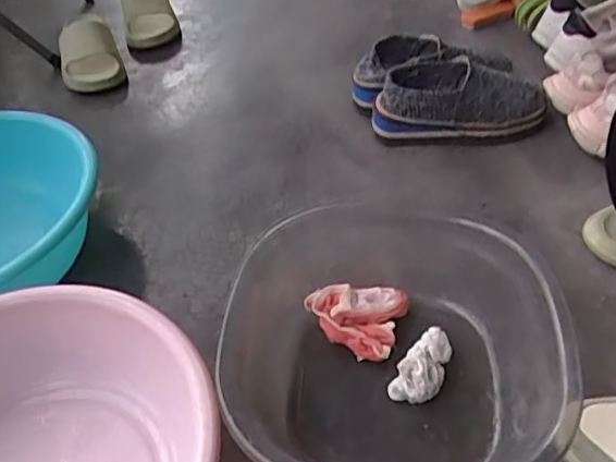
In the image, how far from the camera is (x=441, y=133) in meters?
0.85

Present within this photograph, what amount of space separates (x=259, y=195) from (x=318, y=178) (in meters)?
0.08

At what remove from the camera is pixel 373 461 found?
556 millimetres

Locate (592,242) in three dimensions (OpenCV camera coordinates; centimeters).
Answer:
(32.2, 1.3, 68.7)

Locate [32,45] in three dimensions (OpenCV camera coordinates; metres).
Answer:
(-0.440, -0.296, 0.969)

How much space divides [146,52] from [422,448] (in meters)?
0.83

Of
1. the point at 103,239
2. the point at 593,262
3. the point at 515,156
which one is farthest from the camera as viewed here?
the point at 515,156

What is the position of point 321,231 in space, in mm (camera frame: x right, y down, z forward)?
(15, 1, 651)

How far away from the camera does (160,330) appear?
54.7cm

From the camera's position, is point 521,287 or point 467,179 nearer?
point 521,287

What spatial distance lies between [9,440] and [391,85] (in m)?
0.61

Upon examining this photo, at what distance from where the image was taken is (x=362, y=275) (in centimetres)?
68.9

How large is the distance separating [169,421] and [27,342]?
0.525 ft

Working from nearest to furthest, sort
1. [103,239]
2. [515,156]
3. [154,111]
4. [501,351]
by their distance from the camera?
1. [501,351]
2. [103,239]
3. [515,156]
4. [154,111]

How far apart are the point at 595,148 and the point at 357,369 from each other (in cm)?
42.8

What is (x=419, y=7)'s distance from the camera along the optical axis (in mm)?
1253

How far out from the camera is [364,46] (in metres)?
1.14

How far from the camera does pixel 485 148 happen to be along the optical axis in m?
0.86

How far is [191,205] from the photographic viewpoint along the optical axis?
78.1 centimetres

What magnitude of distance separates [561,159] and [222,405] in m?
0.59

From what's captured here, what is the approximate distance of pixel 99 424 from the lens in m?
0.58

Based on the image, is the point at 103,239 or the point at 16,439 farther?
the point at 103,239
